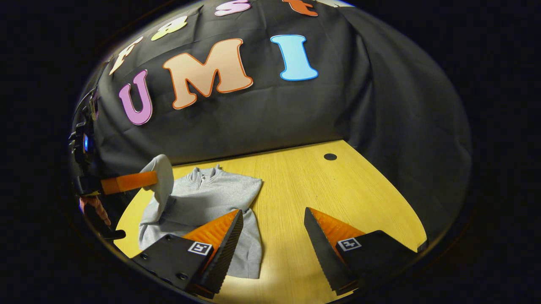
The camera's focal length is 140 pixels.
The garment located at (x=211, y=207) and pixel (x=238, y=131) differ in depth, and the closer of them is the garment located at (x=211, y=207).
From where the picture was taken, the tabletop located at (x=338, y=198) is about 337 millimeters away.
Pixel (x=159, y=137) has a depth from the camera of 513 millimeters.
